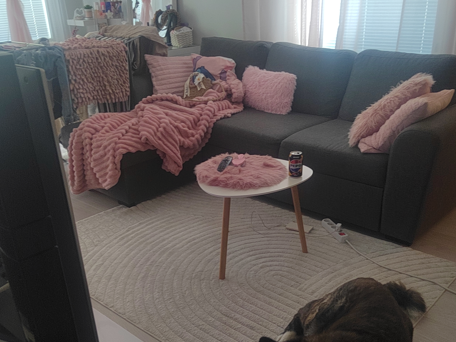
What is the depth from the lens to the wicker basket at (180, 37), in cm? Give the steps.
Edge pixels: (170, 37), (192, 37)
True size across the view ≈ 20.1 cm
Size in pixels = 192 - 170 = 22 px
Focal length ≈ 480 px
Distance = focal length * true size / size in pixels = 480 * 20.1 / 22 = 438.5 cm
